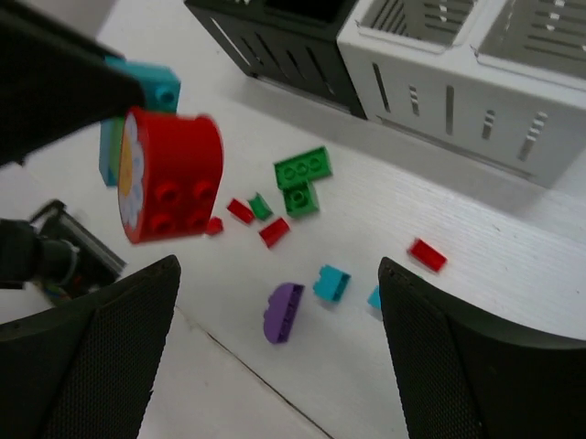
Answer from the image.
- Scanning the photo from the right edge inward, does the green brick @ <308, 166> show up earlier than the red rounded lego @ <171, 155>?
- yes
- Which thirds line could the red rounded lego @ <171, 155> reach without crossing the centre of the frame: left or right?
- left
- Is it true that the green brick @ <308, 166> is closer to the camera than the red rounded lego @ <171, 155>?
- no
